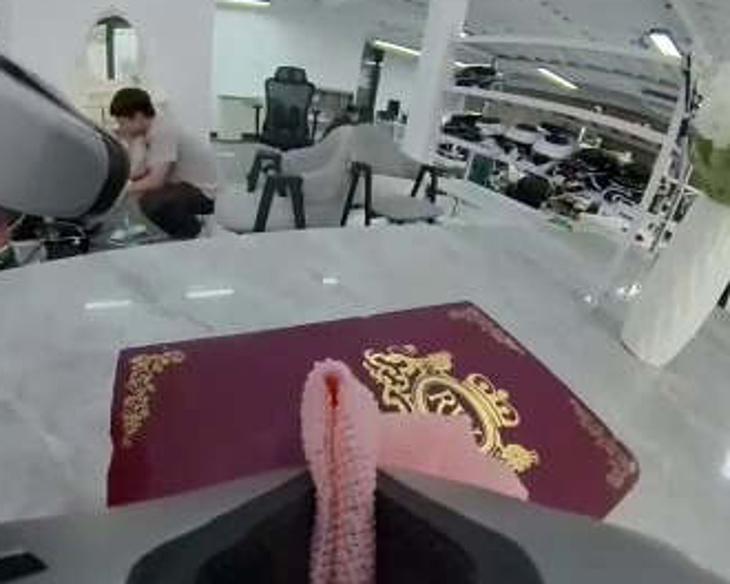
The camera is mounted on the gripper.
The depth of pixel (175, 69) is two hundred forty-seven centimetres.
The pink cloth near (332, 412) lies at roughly nine centimetres from the camera.
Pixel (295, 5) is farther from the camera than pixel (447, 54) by one hundred twenty-four centimetres.
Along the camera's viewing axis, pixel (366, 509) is eight centimetres out.
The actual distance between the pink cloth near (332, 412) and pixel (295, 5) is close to five hundred fifty-six centimetres.
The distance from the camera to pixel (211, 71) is two hundred sixty-seven centimetres.
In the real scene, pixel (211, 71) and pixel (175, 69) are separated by thirty-four centimetres, point to point.
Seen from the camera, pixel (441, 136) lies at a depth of two hundred eighty-seven centimetres.
